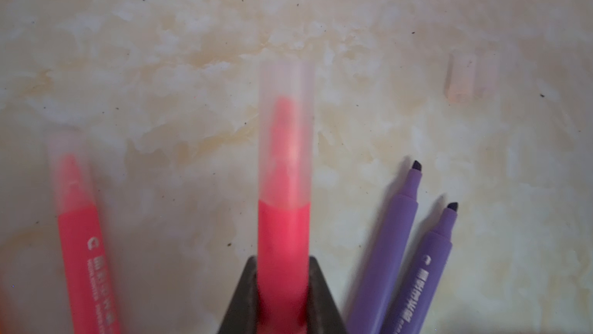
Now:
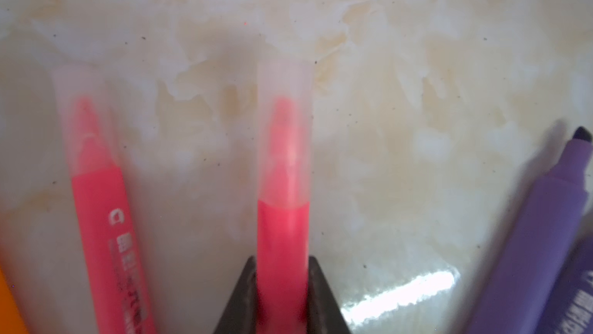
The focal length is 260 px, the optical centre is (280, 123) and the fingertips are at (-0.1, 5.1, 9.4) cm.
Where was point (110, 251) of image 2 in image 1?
[88, 270]
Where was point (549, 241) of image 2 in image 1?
[397, 236]
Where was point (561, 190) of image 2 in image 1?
[405, 203]
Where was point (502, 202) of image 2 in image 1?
[374, 214]
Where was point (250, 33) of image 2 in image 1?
[198, 104]
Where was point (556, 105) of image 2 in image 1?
[403, 147]
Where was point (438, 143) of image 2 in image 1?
[330, 175]
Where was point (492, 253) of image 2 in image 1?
[368, 250]
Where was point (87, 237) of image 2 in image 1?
[69, 261]
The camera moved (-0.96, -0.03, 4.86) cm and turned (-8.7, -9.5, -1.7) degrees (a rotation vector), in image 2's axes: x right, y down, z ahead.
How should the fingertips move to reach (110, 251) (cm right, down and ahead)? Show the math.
Match in image 1: (88, 270)
Lens distortion: small
Without the rotation = (88, 270) rotated by (8.7, 9.5, 1.7) degrees = (154, 207)
Disparity in x = 154 - 110 = 44 px
Pixels from centre = 154 - 280 = -126 px
Depth = (focal length · move right - pixels from centre · move ahead) / disparity = (260 · (-0.96) - (-126) · 4.86) / 44 = (-249.6 - (-612.36)) / 44 = 362.76 / 44 = 8.2 cm
Right of the camera ≈ -5.4 cm
Down from the camera ≈ 3.8 cm
From the fingertips = (right, down, depth) - fingertips = (-5.4, 3.8, 8.2) - (-0.1, 5.1, 9.4) = (-5.3, -1.3, -1.2) cm
Would closing now pinch that exact spot? no
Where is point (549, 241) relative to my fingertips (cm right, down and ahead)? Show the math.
Match in image 1: (397, 236)
Lens distortion: small
Without the rotation = (397, 236) rotated by (8.7, 9.5, 1.7) degrees = (442, 204)
Disparity in x = 442 - 549 = -107 px
Pixels from centre = 442 - 280 = 162 px
Depth = (focal length · move right - pixels from centre · move ahead) / disparity = (260 · (-0.96) - 162 · 4.86) / (-107) = (-249.6 - 787.32) / (-107) = -1036.92 / (-107) = 9.7 cm
Right of the camera ≈ 10.1 cm
Down from the camera ≈ 4.1 cm
From the fingertips = (right, down, depth) - fingertips = (10.1, 4.1, 9.7) - (-0.1, 5.1, 9.4) = (10.2, -1.0, 0.3) cm
Would closing now pinch that exact spot? no
